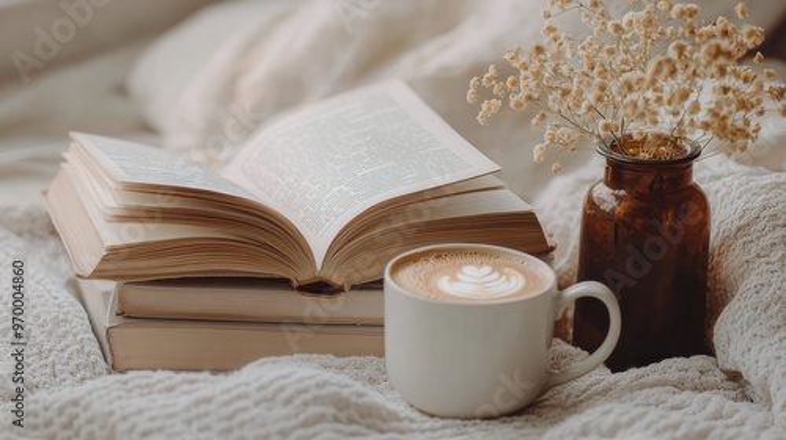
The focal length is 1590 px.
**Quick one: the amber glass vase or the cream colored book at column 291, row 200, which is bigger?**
The cream colored book

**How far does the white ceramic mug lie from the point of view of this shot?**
74 cm

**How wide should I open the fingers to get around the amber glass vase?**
6 cm

